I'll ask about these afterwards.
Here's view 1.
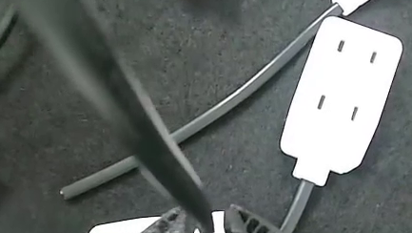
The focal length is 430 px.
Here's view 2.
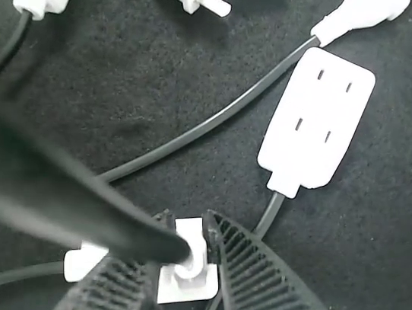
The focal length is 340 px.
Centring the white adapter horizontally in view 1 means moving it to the left.
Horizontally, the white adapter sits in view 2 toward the right.
